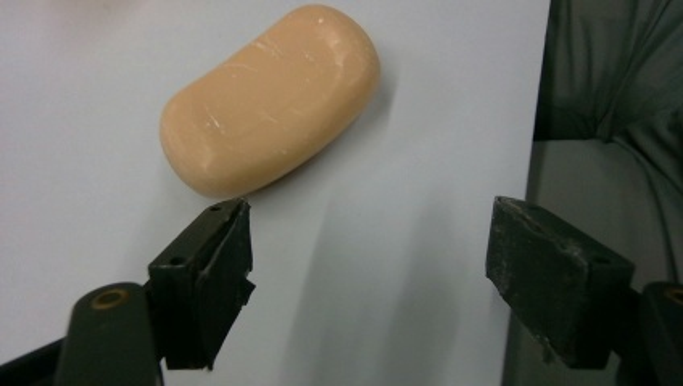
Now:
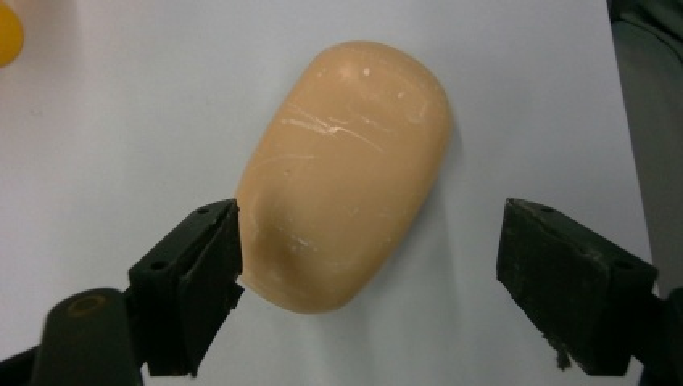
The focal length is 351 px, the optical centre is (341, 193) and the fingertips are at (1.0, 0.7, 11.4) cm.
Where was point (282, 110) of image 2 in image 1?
[257, 37]
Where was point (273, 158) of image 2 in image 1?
[232, 64]
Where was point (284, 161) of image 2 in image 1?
[238, 68]
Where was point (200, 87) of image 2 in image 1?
[221, 21]
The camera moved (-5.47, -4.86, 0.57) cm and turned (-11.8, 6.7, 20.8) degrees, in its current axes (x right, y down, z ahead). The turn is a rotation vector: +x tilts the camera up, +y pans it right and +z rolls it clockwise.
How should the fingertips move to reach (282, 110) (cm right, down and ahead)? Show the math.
In image 1: (257, 37)
Lens distortion: small
Without the rotation = (257, 37) rotated by (11.8, -6.7, -20.8) degrees = (126, -11)
Parallax in x = 126 - 282 = -156 px
Pixels from centre = 126 - 341 = -215 px
Depth = (focal length * move right - pixels from centre * move ahead) / parallax = (351 * (-5.47) - (-215) * 0.57) / (-156) = (-1919.97 - (-122.55)) / (-156) = -1797.42 / (-156) = 11.5 cm
Right of the camera = (x - centre x) * depth / focal length = (282 - 341) * 11.5 / 351 = -1.9 cm
Down from the camera = (y - centre y) * depth / focal length = (110 - 193) * 11.5 / 351 = -2.7 cm
Offset = (right, down, depth) - fingertips = (-1.9, -2.7, 11.5) - (1.0, 0.7, 11.4) = (-2.9, -3.4, 0.1) cm
Is that point where the fingertips would close? no
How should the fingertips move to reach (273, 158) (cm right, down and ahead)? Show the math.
In image 1: (232, 64)
Lens distortion: small
Without the rotation = (232, 64) rotated by (11.8, -6.7, -20.8) degrees = (113, 30)
Parallax in x = 113 - 273 = -160 px
Pixels from centre = 113 - 341 = -228 px
Depth = (focal length * move right - pixels from centre * move ahead) / parallax = (351 * (-5.47) - (-228) * 0.57) / (-160) = (-1919.97 - (-129.96)) / (-160) = -1790.01 / (-160) = 11.2 cm
Right of the camera = (x - centre x) * depth / focal length = (273 - 341) * 11.2 / 351 = -2.2 cm
Down from the camera = (y - centre y) * depth / focal length = (158 - 193) * 11.2 / 351 = -1.1 cm
Offset = (right, down, depth) - fingertips = (-2.2, -1.1, 11.2) - (1.0, 0.7, 11.4) = (-3.2, -1.8, -0.2) cm
Is that point where the fingertips would close? no
